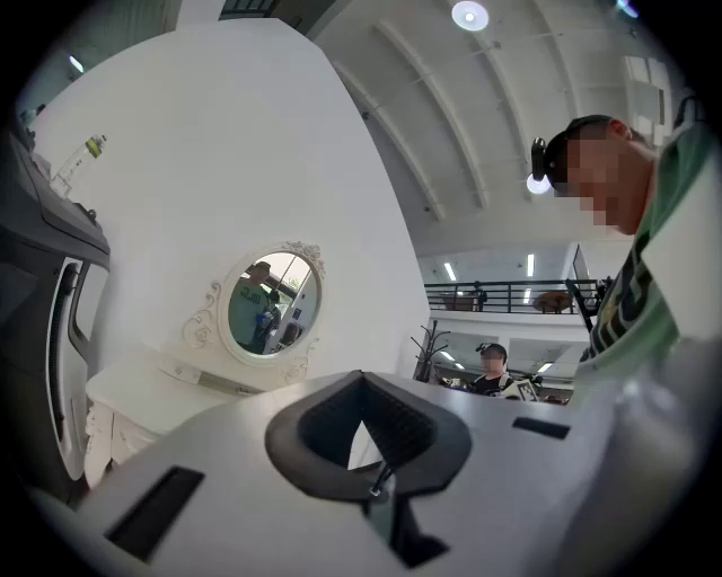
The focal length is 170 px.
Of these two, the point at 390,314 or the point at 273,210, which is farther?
the point at 390,314

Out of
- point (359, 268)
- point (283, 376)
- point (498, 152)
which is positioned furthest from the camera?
point (498, 152)

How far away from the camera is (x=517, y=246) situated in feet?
13.849

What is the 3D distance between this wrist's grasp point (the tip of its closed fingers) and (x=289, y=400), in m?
0.059

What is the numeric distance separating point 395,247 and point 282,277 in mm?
1076

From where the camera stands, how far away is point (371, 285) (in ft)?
4.250

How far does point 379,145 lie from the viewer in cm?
441.8

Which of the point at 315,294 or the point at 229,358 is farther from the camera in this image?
the point at 315,294

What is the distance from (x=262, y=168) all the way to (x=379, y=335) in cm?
138.5

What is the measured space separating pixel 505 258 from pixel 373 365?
237.43 inches

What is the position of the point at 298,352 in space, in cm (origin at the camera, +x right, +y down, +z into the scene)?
(-34.4, 35.2, 86.6)

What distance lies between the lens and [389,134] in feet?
12.872

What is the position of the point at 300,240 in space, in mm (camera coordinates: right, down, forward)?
(-342, -269, 910)

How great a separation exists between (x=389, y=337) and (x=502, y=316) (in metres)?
2.911

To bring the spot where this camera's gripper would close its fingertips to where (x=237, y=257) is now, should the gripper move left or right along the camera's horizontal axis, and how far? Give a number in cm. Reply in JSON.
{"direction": "left", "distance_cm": 58.9}

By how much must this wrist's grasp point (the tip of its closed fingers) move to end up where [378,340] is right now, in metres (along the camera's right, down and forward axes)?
(0.130, 0.373, 1.216)

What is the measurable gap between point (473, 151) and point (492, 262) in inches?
140.55

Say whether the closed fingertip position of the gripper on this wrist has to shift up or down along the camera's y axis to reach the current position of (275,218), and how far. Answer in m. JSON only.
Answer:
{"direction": "up", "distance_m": 0.428}

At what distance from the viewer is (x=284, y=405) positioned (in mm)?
65

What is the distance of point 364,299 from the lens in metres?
1.239

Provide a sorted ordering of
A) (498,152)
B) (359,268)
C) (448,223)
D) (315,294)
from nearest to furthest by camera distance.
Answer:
(315,294)
(359,268)
(498,152)
(448,223)

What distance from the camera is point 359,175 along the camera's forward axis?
1.268 meters

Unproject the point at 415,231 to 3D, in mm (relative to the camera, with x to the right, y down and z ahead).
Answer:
(2033, -2120, 6021)

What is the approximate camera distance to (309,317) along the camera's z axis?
968 mm

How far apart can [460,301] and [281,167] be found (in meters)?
4.254

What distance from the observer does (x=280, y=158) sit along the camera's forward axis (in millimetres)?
812

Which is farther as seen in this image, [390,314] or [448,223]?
[448,223]
